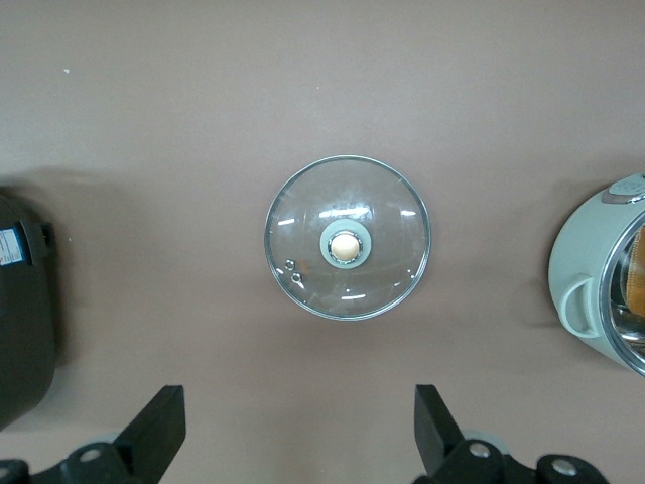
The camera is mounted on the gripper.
If you measured straight from the black cooker at column 20, row 303 to the lid at column 348, row 237 with a ruler, what would you get? about 45.0 centimeters
check: width of the lid < 10 centimeters? no
